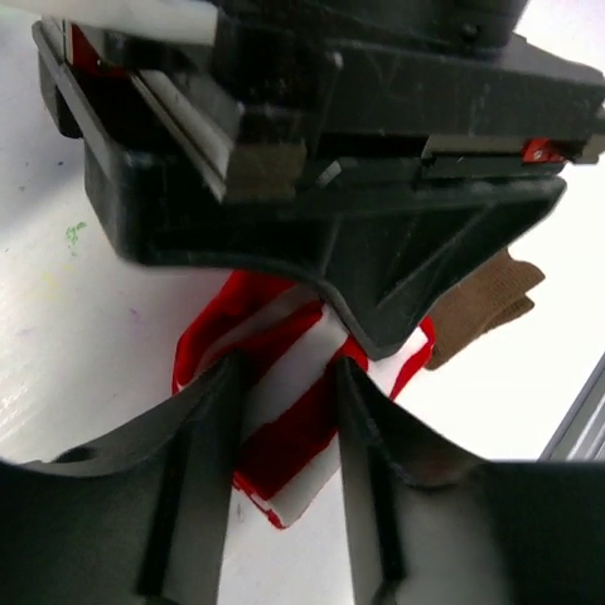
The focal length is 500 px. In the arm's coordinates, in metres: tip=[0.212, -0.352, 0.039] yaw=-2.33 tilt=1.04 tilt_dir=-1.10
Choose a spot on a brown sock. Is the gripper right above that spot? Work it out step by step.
Brown sock: at (490, 299)
Going straight down, the gripper lands at: (288, 364)
Error right in the image ≈ 0.101 m
Error up in the image ≈ 0.026 m
Image right, in the arm's axes = (cos(yaw), sin(yaw)) = (cos(-2.33), sin(-2.33)) = (-0.688, -0.725)
Image up, in the arm's axes = (-sin(yaw), cos(yaw)) = (0.725, -0.688)
Move = error right × image right + error up × image up = 0.101 × (-0.688, -0.725) + 0.026 × (0.725, -0.688) = (-0.051, -0.091) m
Target = tip + move = (0.212, -0.352) + (-0.051, -0.091) = (0.161, -0.443) m
Length of the move = √((-0.051)² + (-0.091)²) = 0.104 m
Lined up (within 0.02 m)? 0.104 ≥ 0.02, so no
